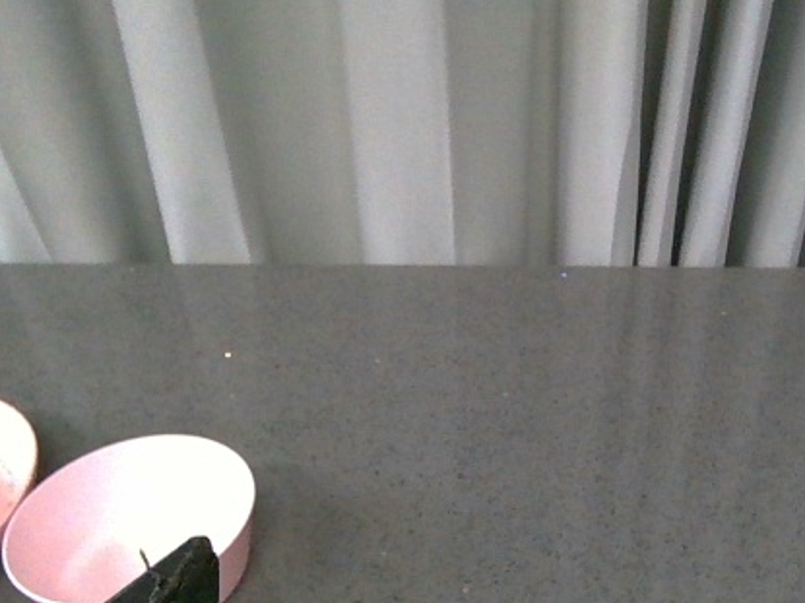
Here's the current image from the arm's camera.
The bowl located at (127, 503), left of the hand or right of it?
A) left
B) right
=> A
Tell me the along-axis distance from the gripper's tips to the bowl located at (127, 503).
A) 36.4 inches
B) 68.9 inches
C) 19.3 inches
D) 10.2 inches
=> D
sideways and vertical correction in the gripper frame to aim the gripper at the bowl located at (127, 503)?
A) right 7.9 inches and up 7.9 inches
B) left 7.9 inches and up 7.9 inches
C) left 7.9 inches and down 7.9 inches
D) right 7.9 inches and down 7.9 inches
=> C
